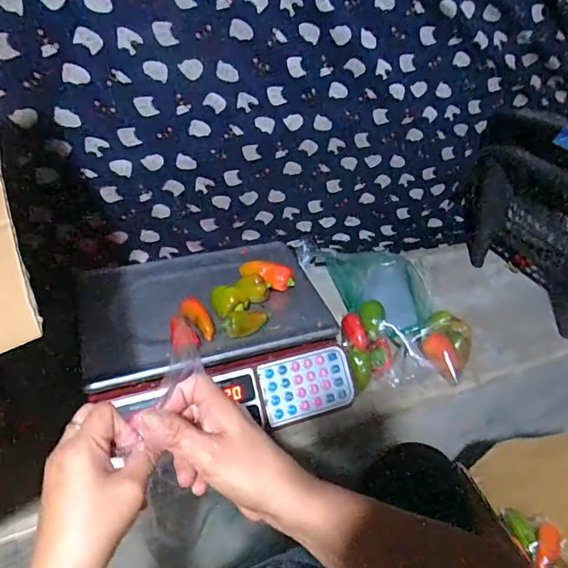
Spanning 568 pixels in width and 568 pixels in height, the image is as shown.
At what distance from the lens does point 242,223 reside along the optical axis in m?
0.884

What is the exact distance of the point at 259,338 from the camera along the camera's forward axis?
631 mm

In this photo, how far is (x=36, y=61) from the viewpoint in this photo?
1.937ft

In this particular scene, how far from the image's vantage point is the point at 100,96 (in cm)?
65.0

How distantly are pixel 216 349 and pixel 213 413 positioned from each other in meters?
0.289

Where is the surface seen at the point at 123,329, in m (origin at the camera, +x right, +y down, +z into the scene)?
(-0.249, 0.070, 0.715)

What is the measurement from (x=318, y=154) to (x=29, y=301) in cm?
62.9

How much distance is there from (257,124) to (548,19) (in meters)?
0.575

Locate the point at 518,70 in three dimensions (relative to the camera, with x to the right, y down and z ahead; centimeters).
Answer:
(45.4, -41.4, 89.4)

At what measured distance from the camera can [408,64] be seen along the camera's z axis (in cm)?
80.2

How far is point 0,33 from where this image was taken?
21.97 inches

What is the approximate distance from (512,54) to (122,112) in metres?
0.714

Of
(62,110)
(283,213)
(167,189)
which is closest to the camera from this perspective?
(62,110)

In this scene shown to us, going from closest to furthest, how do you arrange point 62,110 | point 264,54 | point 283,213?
point 62,110, point 264,54, point 283,213

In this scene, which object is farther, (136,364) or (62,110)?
(136,364)

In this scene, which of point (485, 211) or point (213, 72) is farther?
point (485, 211)

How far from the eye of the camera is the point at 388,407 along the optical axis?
0.703 m

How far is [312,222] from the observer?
3.096ft

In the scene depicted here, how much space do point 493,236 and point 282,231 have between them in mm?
463

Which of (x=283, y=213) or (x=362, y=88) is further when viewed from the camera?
(x=283, y=213)

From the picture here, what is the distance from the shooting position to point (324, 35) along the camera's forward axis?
714 mm

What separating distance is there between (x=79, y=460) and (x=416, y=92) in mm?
812

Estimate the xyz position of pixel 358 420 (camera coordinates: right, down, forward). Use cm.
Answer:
(11.1, 20.4, 69.2)
